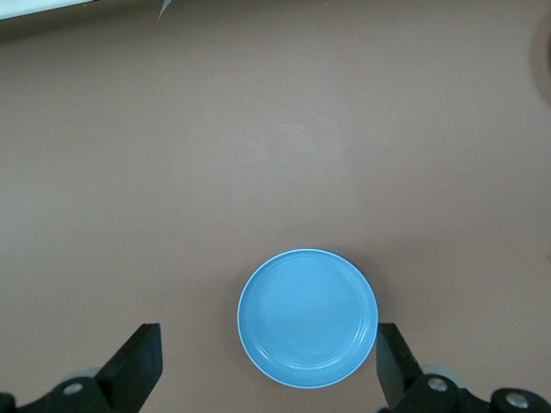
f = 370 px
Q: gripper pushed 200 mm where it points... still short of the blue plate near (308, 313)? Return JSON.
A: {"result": true}
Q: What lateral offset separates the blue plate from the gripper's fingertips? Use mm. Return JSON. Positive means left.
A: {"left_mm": -31}
